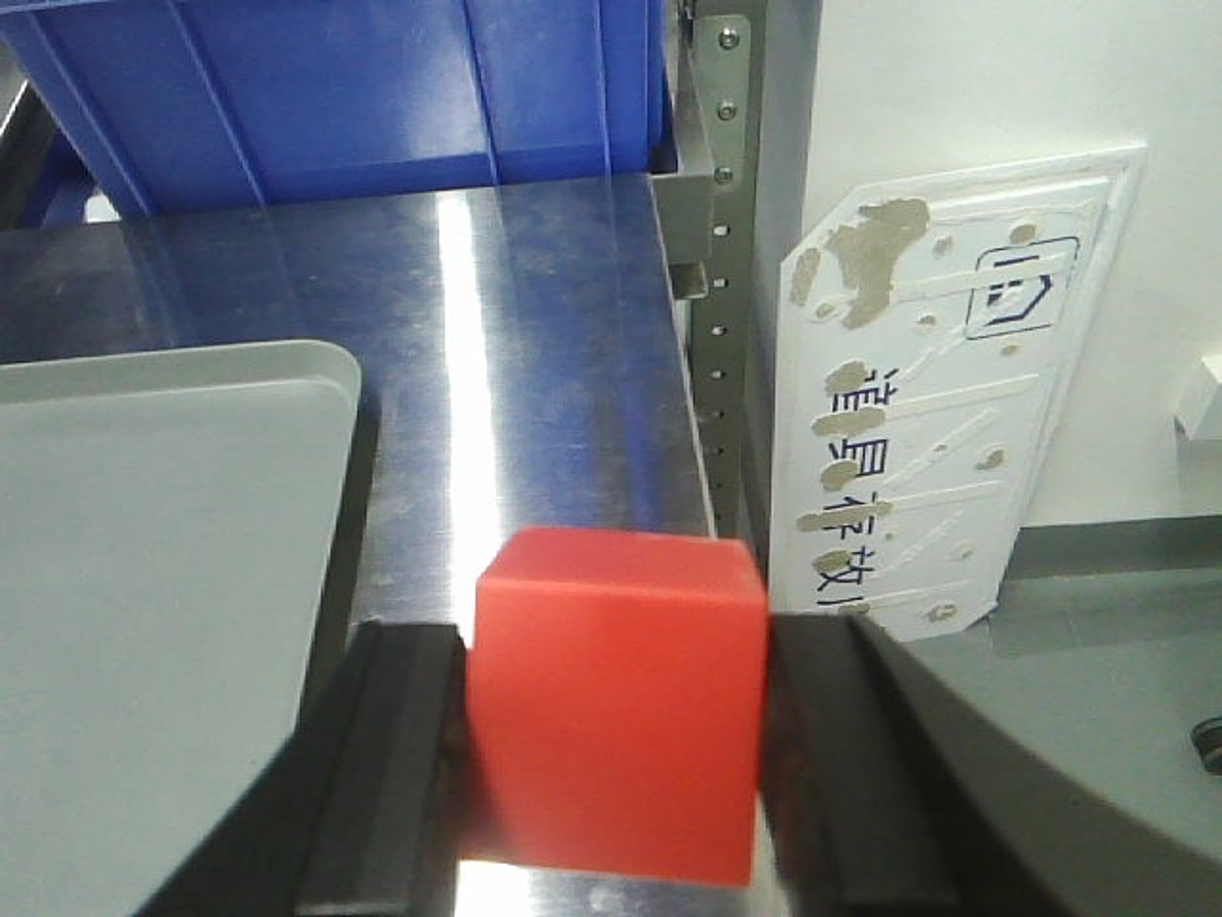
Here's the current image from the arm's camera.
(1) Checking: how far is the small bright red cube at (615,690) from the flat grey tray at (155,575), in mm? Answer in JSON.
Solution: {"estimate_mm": 294}
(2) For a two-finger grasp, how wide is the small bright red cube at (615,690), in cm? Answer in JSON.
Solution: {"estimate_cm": 3.1}
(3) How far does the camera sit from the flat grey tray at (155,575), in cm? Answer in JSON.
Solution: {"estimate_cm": 34.1}
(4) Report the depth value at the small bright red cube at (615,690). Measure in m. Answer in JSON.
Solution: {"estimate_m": 0.098}
